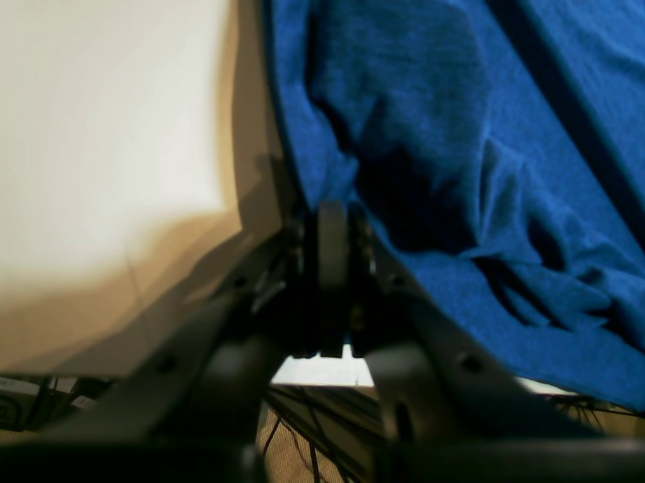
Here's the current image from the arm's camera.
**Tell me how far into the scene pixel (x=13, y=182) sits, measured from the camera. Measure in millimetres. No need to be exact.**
About 102 millimeters from the camera.

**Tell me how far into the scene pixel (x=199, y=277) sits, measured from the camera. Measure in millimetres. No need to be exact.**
About 122 millimeters from the camera.

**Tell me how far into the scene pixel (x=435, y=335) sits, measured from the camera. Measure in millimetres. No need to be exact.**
About 69 millimeters from the camera.

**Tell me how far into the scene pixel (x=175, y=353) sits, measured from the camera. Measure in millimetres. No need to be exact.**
About 66 millimeters from the camera.

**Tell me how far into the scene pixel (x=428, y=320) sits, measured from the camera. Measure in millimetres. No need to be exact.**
About 73 millimeters from the camera.

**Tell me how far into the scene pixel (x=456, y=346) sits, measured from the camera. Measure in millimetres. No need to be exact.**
About 66 millimeters from the camera.

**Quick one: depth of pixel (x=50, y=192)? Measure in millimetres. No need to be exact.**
105 millimeters.

